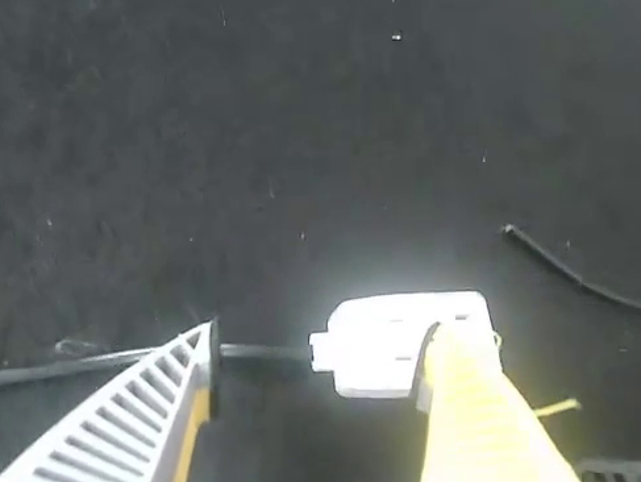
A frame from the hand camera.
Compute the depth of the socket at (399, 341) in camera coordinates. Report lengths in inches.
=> 7.3 in
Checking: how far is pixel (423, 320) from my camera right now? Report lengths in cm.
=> 18.7 cm
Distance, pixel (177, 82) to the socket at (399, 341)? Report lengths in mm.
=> 135 mm
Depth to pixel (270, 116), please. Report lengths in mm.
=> 240 mm
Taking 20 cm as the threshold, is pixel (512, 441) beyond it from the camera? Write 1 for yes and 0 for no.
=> 0
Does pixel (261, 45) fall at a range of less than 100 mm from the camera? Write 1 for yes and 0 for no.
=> 0
